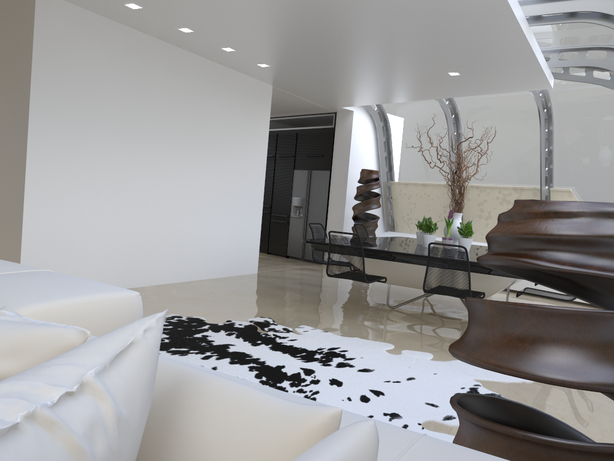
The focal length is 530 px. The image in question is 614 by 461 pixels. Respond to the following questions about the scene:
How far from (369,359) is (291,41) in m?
3.57

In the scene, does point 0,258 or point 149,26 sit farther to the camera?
point 149,26

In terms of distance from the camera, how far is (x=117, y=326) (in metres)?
1.58

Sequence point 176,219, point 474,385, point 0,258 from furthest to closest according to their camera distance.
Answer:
point 176,219, point 0,258, point 474,385

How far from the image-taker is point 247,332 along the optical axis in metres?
4.58

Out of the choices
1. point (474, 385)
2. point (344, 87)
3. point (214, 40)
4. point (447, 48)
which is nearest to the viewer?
point (474, 385)

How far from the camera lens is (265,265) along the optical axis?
30.7ft

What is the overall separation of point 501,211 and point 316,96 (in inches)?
145

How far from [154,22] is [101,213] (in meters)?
2.09

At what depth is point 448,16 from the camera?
469 cm

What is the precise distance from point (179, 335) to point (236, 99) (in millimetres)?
4156

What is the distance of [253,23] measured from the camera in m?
5.32

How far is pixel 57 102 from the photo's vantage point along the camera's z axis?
5.17 m

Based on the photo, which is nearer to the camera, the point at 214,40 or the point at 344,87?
the point at 214,40

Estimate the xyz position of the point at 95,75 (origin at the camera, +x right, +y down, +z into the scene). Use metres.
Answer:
(-2.19, -1.60, 5.50)

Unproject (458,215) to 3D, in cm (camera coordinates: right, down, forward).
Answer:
(185, -18, 649)

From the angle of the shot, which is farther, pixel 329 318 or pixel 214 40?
pixel 214 40

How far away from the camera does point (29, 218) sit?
16.6ft

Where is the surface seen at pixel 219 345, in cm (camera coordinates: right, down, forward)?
(-67, 89, 410)

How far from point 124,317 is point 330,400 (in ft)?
6.04

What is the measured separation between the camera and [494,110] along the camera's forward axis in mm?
8675

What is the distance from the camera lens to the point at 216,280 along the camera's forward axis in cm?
731

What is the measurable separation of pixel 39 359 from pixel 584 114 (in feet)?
27.7
